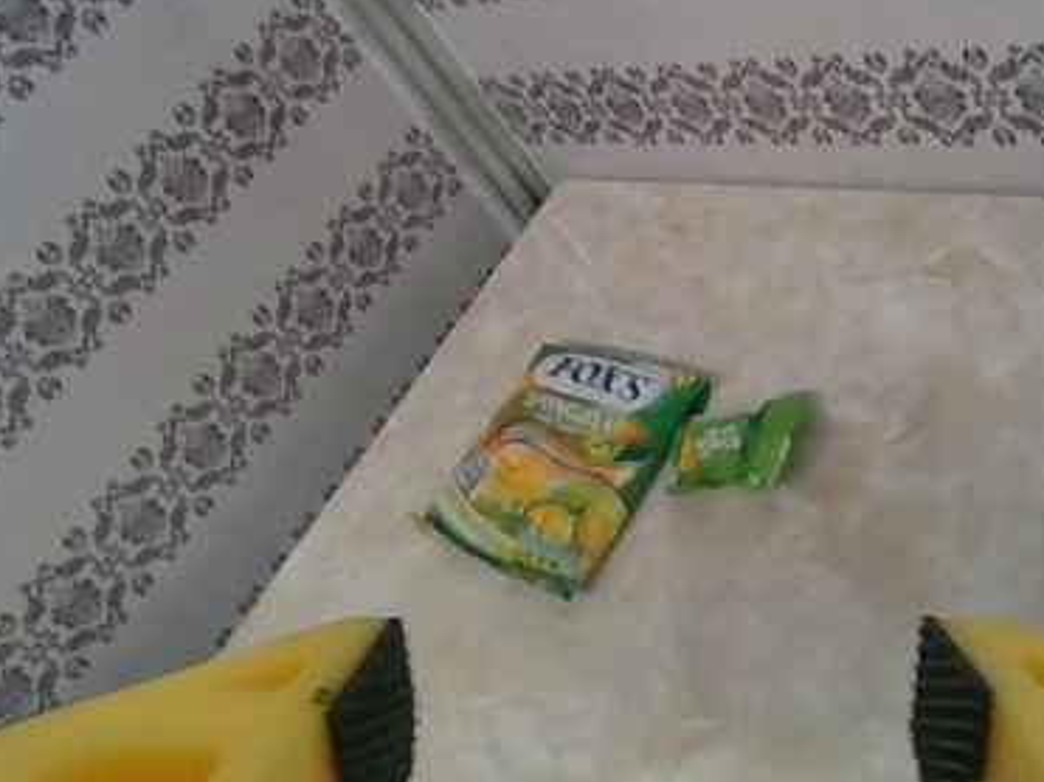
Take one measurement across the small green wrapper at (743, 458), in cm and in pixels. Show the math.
Real size ≈ 4.0 cm
Opposite edges: (733, 417), (751, 488)
Size in the image = sqrt((751 - 733)^2 + (488 - 417)^2) = 73 px
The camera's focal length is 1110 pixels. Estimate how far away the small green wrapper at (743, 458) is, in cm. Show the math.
Distance = focal length * real size / size in the image = 1110 * 4.0 / 73 = 60.8 cm
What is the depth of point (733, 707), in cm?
50.0
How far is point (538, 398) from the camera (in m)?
0.67
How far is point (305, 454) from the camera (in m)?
0.79
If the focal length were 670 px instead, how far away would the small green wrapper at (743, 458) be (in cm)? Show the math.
Distance = focal length * real size / size in the image = 670 * 4.0 / 73 = 36.7 cm
